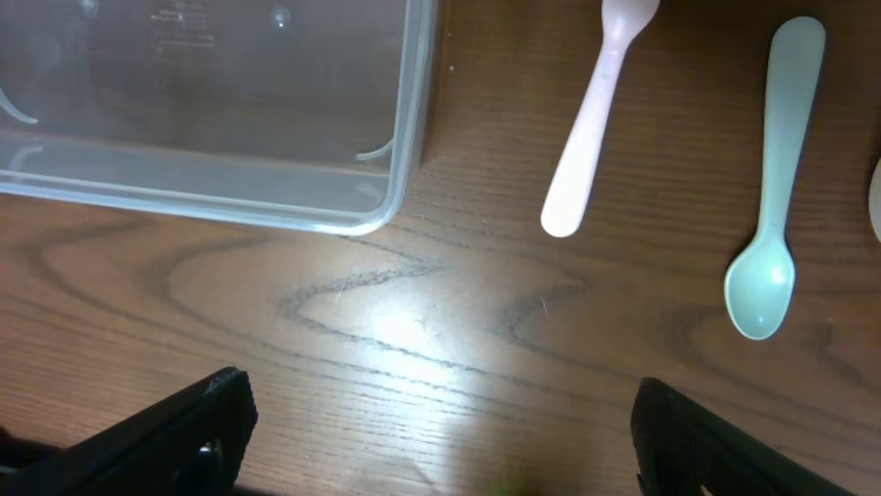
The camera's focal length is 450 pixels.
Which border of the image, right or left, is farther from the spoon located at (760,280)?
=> left
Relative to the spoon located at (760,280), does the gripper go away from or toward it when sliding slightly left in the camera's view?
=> away from
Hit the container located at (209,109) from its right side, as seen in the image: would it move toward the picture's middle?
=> no
